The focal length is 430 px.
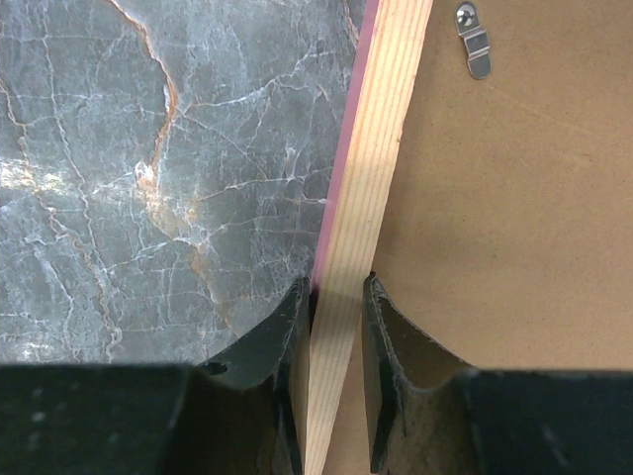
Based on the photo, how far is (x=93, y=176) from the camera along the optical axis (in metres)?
0.14

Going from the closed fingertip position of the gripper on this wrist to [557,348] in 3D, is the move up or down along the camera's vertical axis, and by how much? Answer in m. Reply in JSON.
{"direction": "down", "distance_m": 0.030}

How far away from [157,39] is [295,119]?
0.05m

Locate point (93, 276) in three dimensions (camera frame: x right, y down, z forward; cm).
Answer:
(-7.5, 1.3, 14.9)

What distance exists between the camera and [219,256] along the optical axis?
15.2 cm

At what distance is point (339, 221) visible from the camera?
5.36 inches

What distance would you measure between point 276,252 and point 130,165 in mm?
55

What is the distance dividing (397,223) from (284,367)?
0.283 ft

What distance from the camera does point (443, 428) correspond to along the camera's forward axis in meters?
0.04

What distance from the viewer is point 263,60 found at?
13.5cm

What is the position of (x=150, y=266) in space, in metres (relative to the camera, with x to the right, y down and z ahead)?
(-0.057, 0.010, 0.150)

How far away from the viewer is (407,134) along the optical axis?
0.460 ft

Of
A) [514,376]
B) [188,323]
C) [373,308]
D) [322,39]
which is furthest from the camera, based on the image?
[188,323]

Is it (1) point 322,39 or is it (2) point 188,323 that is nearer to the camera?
(1) point 322,39

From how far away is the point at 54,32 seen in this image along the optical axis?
0.415 ft

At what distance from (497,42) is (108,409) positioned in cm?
14.6

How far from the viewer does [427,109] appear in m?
0.14

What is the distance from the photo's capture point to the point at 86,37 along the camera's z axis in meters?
0.13

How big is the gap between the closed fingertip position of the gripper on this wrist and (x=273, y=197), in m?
0.04

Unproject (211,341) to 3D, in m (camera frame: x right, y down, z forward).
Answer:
(-0.039, 0.039, 0.161)

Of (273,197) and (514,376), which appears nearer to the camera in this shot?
(514,376)

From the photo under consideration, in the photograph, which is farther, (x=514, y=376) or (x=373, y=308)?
(x=373, y=308)

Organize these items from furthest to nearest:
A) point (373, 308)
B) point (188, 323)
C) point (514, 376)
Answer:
point (188, 323) → point (373, 308) → point (514, 376)

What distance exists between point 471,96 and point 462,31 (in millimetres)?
20

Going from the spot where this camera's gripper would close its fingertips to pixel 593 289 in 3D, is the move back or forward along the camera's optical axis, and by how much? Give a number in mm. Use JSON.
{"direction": "forward", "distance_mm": 19}

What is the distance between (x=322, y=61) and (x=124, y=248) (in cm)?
9.0

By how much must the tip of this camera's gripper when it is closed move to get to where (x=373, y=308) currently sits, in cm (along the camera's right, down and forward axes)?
(0.7, 0.1, -3.9)
